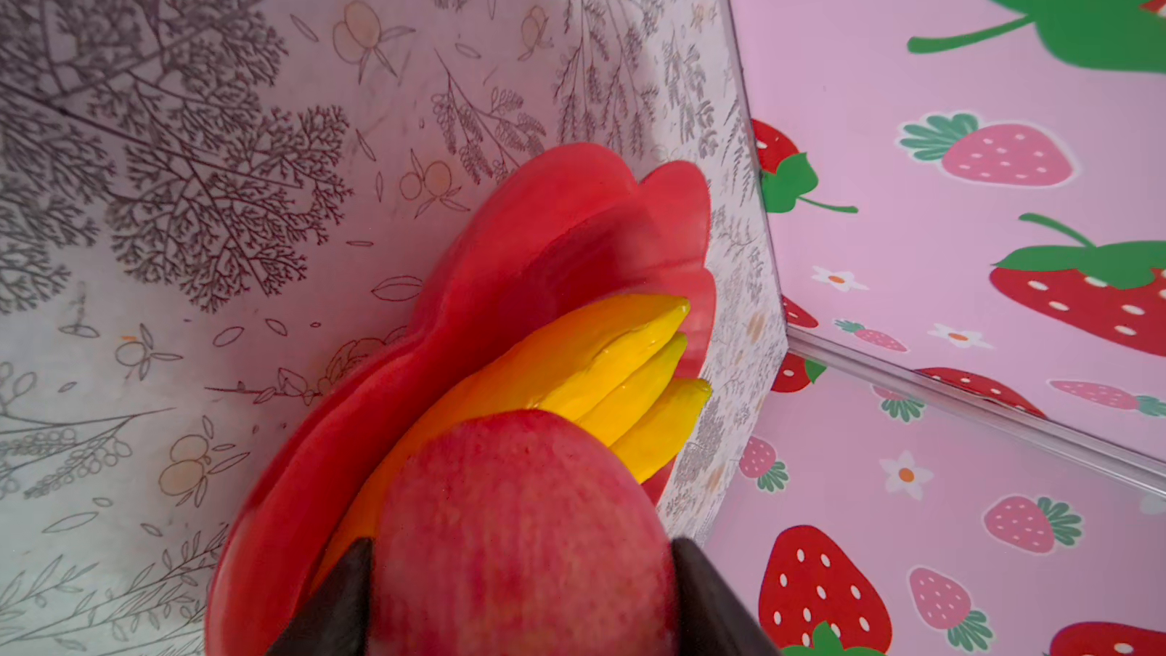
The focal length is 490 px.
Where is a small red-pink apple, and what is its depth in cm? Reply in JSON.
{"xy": [523, 582], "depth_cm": 7.1}
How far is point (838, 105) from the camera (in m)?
0.354
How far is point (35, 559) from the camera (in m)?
0.111
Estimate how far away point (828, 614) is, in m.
0.714
